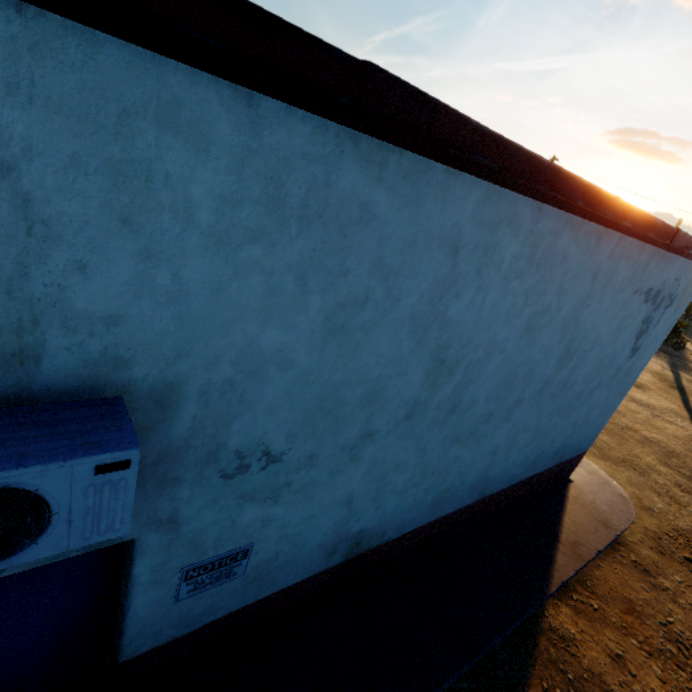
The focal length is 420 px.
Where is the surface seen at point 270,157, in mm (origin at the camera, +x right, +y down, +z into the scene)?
(-344, -855, 1923)

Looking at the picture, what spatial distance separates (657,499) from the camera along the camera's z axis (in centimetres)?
939

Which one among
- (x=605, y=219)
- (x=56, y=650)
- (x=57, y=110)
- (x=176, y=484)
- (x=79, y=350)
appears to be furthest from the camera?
(x=605, y=219)

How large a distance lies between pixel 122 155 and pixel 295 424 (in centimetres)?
194

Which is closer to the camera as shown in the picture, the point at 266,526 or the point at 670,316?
the point at 266,526

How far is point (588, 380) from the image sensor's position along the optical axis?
20.8 ft

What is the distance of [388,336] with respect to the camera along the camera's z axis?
10.1 feet

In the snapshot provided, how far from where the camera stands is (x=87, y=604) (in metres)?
2.98

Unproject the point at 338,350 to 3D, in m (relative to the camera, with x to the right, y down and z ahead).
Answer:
(-0.05, 0.03, 2.85)

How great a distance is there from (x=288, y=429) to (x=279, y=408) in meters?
0.24

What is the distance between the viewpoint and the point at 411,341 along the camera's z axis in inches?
128

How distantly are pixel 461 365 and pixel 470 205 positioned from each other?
5.10 ft

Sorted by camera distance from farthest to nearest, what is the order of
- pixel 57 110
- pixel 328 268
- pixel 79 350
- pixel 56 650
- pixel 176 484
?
pixel 56 650
pixel 176 484
pixel 328 268
pixel 79 350
pixel 57 110

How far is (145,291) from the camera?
1.92 m

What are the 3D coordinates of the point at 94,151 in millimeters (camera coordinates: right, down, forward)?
(-918, -711, 1551)

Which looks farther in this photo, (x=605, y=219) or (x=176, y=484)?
(x=605, y=219)

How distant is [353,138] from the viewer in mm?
2104

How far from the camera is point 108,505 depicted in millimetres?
1881

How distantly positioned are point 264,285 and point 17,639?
286 cm

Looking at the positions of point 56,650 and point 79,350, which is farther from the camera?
point 56,650

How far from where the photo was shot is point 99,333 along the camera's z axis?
190 centimetres

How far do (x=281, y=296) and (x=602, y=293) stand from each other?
14.0ft

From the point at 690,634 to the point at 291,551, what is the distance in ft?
21.6
